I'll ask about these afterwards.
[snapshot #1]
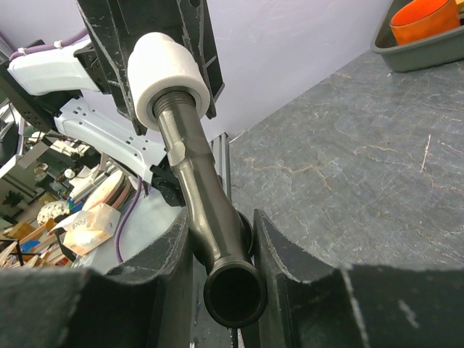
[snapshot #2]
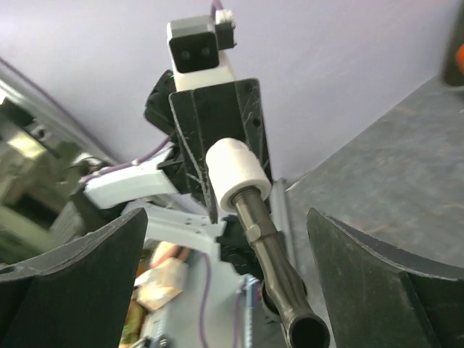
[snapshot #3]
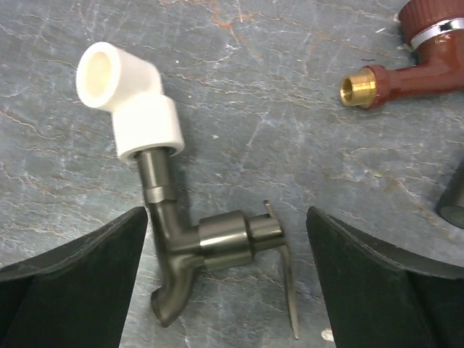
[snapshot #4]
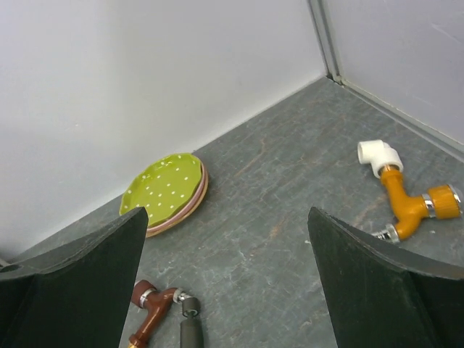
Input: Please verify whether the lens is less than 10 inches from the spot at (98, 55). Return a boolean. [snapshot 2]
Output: false
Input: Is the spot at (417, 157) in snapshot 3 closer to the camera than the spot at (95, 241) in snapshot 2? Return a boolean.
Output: false
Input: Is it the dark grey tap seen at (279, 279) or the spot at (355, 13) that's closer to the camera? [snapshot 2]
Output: the dark grey tap seen at (279, 279)
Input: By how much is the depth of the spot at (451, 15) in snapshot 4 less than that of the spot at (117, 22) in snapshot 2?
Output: 11.2 inches
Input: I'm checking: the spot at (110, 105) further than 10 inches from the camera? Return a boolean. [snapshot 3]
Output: false
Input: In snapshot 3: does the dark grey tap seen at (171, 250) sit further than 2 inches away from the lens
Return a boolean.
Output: true
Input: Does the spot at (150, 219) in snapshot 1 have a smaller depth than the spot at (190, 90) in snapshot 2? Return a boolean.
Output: false
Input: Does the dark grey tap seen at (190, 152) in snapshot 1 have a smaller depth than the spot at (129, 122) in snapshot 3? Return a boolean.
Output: true
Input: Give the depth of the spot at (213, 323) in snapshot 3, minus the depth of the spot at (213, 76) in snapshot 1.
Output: -2.4 inches
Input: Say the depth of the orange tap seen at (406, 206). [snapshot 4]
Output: around 13.4 inches
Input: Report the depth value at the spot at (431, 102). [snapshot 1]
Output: around 16.4 inches
